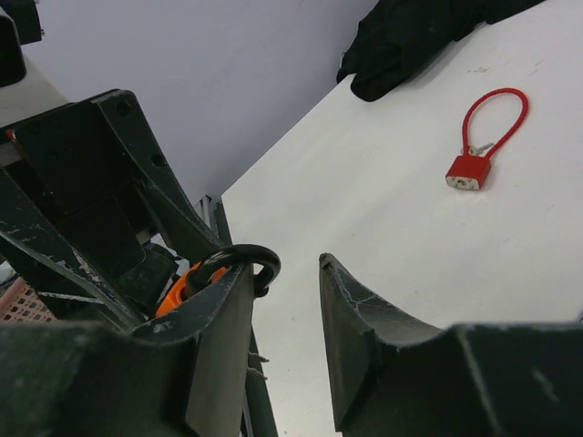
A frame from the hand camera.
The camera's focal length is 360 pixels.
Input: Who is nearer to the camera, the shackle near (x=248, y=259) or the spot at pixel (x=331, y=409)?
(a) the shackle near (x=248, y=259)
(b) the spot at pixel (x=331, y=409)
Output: b
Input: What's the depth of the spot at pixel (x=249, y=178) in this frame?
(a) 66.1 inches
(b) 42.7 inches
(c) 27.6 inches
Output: c
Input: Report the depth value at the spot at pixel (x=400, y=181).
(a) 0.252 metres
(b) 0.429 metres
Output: b
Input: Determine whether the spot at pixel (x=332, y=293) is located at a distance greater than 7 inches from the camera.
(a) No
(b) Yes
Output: a
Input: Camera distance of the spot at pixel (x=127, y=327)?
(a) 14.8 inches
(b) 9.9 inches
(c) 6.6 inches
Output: c
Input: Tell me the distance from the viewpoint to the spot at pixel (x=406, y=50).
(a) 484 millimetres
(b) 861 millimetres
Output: a
